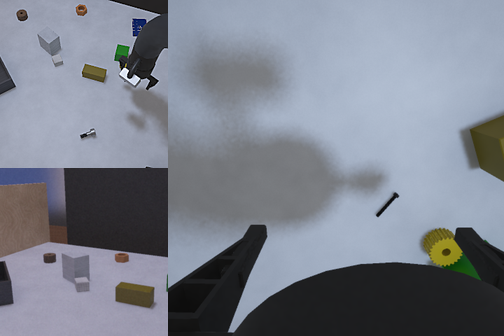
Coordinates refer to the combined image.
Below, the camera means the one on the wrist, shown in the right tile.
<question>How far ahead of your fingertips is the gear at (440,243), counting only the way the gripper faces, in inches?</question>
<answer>2.6 in</answer>
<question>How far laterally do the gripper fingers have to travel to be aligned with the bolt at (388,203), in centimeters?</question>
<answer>2.8 cm to the right</answer>
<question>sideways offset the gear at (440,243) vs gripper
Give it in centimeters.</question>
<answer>6.9 cm to the right</answer>
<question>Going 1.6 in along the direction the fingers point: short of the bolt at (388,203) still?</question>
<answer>Yes</answer>
